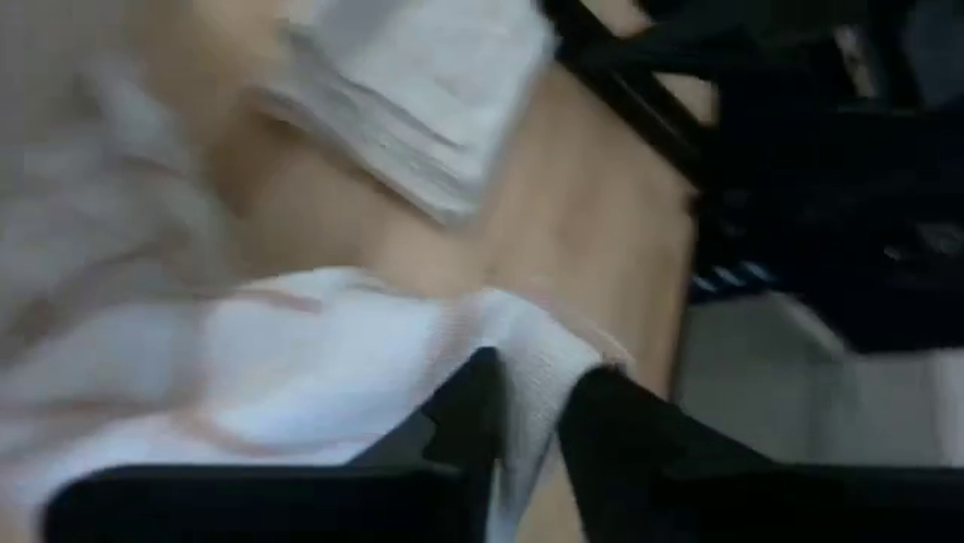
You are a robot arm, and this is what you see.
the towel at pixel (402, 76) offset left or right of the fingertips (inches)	left 3
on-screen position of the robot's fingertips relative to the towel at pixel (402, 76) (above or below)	below
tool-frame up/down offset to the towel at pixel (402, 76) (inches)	up 3
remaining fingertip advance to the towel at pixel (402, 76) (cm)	31
